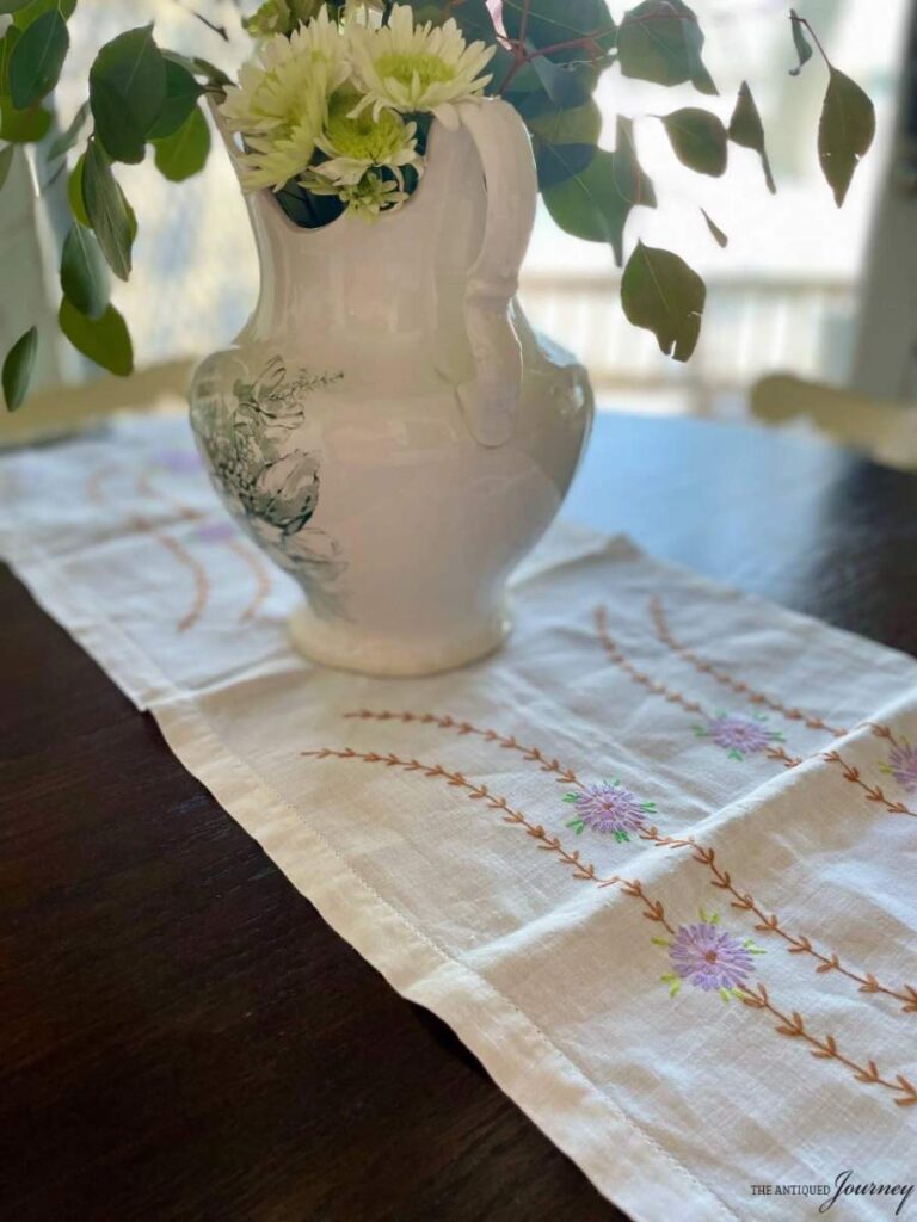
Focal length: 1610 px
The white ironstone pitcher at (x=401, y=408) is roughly 20.5 centimetres across.
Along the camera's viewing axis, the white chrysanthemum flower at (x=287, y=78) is 75.0 centimetres out.
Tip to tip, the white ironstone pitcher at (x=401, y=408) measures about 29.3 centimetres.
